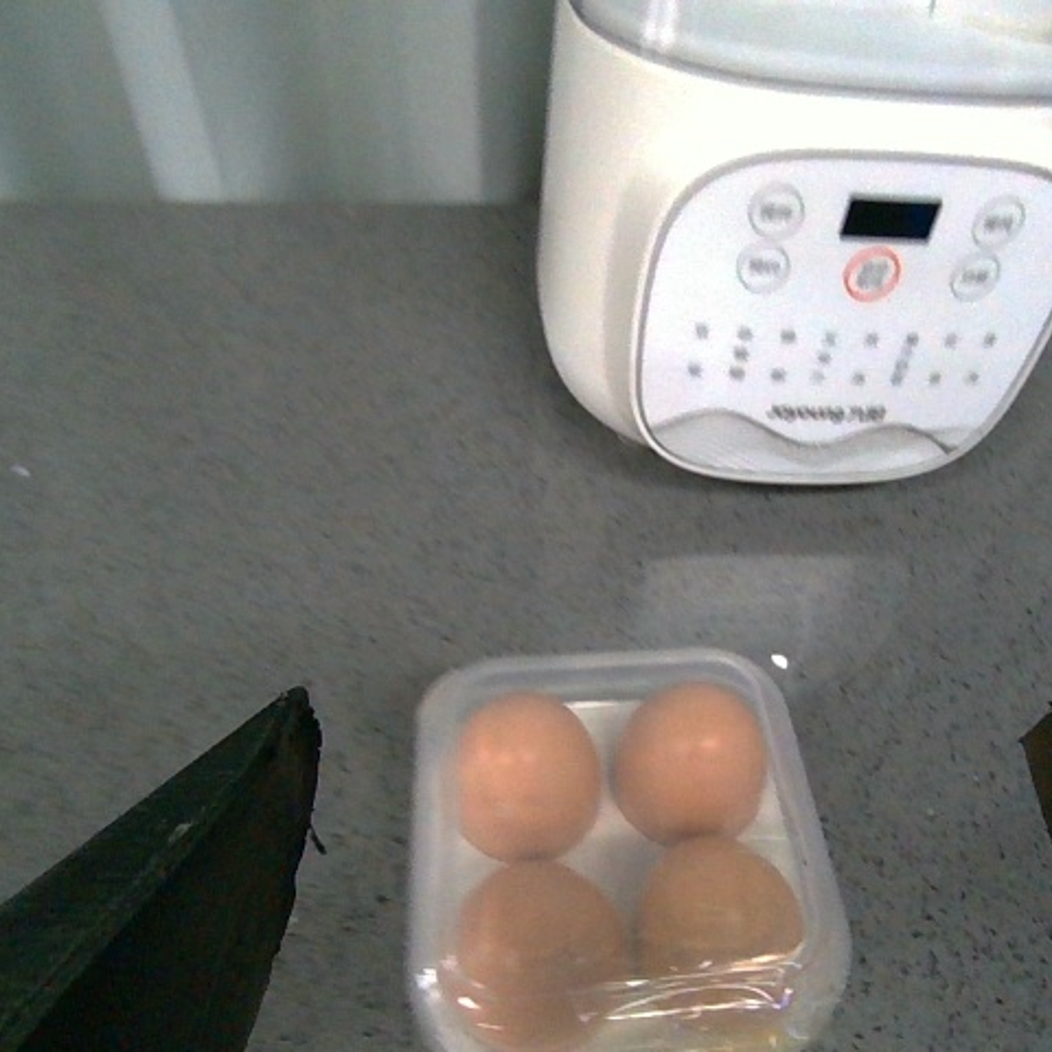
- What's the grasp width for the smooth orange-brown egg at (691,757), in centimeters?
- Approximately 3.8 centimeters
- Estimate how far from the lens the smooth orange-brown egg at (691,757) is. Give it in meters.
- Approximately 0.222 meters
